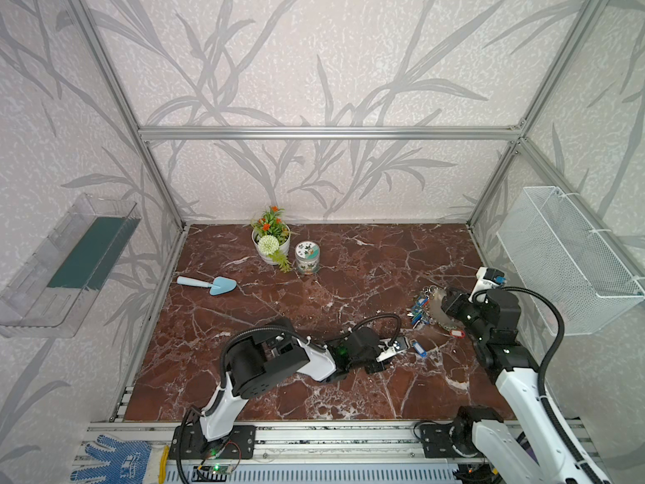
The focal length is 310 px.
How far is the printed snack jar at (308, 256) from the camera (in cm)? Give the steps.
Edges: (308, 240), (308, 273)
True size ≈ 11.4 cm
Size in the image = 273 - 240 = 33 px
Distance = focal length · true size / size in the image = 310 · 11.4 / 33 = 107.1 cm
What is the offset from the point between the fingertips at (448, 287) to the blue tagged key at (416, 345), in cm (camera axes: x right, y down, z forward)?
-5.5, 18.3, 8.9
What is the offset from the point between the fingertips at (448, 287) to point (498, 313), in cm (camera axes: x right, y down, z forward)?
0.0, 2.2, -22.3
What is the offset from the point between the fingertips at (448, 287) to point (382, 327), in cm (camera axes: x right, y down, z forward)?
-14.4, 13.8, 13.3
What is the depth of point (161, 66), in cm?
84.0
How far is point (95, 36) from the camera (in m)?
0.761
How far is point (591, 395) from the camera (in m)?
0.756
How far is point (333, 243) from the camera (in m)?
1.177
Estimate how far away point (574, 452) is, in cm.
43.0
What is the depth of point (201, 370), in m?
0.868
